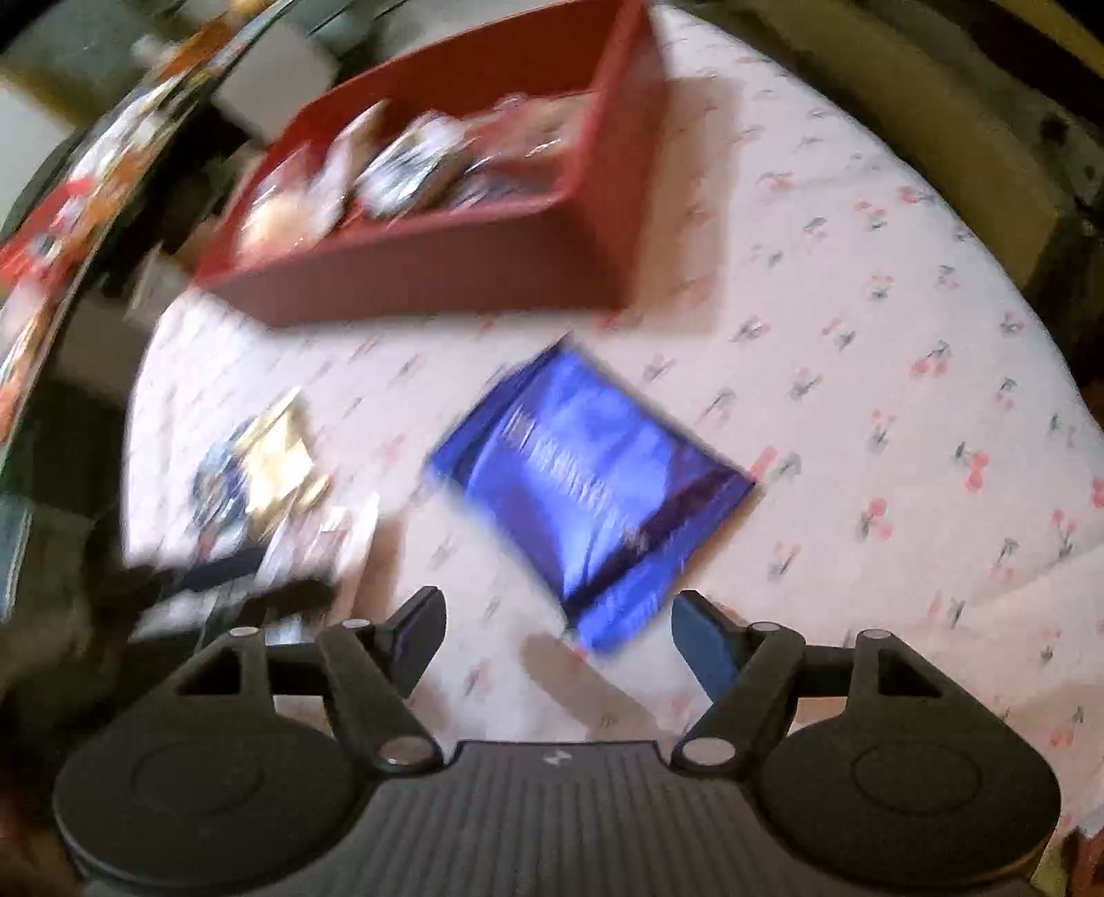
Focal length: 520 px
Can you estimate how wide the blue sausage packet actually is? Measure in cm.
7.0 cm

Work out how far the blue sausage packet is from the camera's viewpoint. Measure in cm.
18.1 cm

How far is the red box from me, looking through this camera? Measure in cm.
17.4 cm

